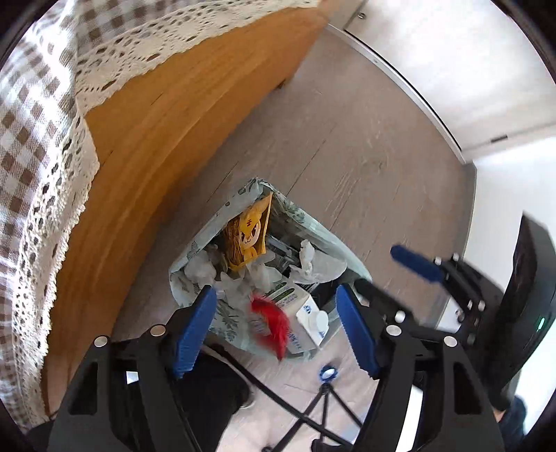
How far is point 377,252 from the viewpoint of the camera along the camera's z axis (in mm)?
584

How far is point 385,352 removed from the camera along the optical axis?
64mm

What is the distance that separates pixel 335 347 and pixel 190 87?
0.661 metres

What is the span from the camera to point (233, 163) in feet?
1.604

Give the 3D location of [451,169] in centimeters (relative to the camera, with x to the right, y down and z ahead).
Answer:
(84.5, -30.7, 72.9)

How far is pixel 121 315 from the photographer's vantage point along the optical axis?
40.1 cm

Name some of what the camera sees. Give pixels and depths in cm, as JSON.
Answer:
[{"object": "red wrapper", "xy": [271, 318], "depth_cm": 27.6}, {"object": "yellow snack packet", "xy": [248, 236], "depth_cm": 26.5}, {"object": "leaf-print liner", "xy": [195, 250], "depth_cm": 26.6}, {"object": "white milk carton", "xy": [306, 313], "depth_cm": 27.1}, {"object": "blue cap", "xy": [327, 373], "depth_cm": 52.8}]

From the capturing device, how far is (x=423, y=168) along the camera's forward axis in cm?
66.1

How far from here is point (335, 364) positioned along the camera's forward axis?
0.545m

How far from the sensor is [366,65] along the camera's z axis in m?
0.622

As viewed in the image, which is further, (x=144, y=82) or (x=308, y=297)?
(x=308, y=297)

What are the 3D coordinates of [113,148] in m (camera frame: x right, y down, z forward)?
(-0.115, -0.060, 0.112)

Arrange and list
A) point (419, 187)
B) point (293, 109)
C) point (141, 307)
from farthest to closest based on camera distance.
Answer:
1. point (419, 187)
2. point (293, 109)
3. point (141, 307)

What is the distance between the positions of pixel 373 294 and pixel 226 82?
264 mm

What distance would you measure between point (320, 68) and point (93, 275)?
81.4 centimetres

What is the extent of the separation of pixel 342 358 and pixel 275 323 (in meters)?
0.432

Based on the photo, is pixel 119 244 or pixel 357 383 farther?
pixel 357 383

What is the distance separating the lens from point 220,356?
406 mm
